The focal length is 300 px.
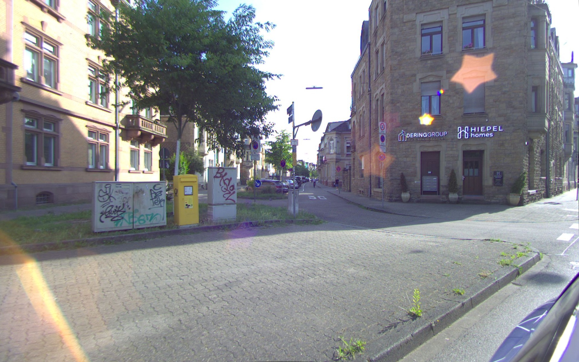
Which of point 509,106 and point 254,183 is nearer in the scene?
point 509,106

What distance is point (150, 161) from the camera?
2457 cm

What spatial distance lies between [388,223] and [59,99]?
658 inches

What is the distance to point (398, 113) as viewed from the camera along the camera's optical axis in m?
18.7

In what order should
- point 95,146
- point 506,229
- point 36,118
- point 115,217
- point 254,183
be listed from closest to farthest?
1. point 115,217
2. point 506,229
3. point 36,118
4. point 95,146
5. point 254,183

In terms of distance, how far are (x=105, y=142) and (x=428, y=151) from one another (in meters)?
20.3

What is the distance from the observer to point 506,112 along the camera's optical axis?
54.5 feet

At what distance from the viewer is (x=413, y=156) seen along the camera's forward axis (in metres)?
18.4

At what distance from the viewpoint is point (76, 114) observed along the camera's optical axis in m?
16.2

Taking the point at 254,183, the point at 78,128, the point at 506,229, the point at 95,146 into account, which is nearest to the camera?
the point at 506,229

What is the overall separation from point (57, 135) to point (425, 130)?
20.3 m

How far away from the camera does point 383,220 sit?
10.9 meters

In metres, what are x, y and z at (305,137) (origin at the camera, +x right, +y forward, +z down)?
(3.64, 55.09, -7.06)

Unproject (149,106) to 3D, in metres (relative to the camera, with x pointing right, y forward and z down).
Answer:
(-4.13, 9.09, -2.09)

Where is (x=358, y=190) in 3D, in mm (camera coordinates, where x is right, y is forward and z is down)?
(6858, 28075, 1204)

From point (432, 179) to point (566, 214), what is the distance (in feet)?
21.0

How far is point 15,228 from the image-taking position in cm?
665

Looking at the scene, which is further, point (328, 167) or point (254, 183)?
point (328, 167)

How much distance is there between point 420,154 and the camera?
18279mm

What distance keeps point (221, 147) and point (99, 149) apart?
35.2 ft

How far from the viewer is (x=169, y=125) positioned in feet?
115

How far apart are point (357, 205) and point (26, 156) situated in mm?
18261

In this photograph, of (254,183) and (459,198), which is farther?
(254,183)
